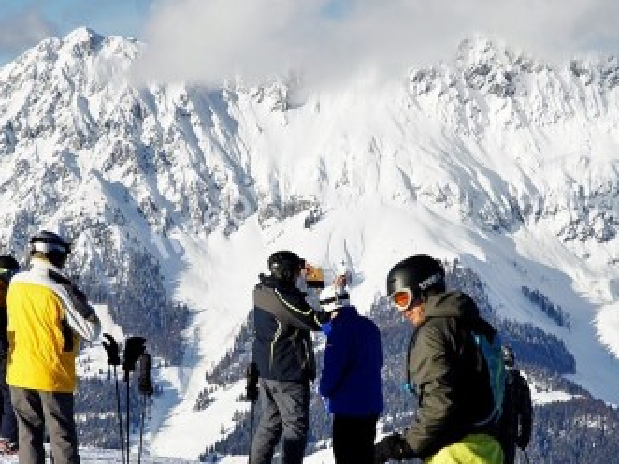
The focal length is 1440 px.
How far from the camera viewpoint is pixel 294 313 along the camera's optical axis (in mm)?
14003

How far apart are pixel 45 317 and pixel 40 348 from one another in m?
0.28

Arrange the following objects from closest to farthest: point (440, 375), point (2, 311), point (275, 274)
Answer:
point (440, 375)
point (275, 274)
point (2, 311)

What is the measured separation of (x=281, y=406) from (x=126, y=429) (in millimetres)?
1856

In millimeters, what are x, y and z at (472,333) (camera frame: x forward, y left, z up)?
(8126, -917, -576)

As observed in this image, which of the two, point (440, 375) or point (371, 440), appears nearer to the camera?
point (440, 375)

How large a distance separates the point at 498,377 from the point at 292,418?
6722mm

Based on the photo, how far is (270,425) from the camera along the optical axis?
15.0 metres

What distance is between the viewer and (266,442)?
1523 cm

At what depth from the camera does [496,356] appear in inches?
326

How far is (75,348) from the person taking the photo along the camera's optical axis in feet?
41.2

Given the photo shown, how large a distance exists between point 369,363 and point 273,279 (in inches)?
50.2

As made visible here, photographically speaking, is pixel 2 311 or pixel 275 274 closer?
pixel 275 274

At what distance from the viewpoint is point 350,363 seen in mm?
14214

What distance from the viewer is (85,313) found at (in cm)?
1219

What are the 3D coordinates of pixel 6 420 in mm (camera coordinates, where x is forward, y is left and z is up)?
(18461, 3889, -2415)

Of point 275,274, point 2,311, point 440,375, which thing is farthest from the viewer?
point 2,311

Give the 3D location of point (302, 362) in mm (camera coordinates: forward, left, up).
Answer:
(14665, 76, -1326)

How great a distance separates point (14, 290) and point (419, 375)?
539cm

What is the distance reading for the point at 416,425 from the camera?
26.0 ft

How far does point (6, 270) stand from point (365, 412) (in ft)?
17.8

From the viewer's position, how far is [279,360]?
1451cm
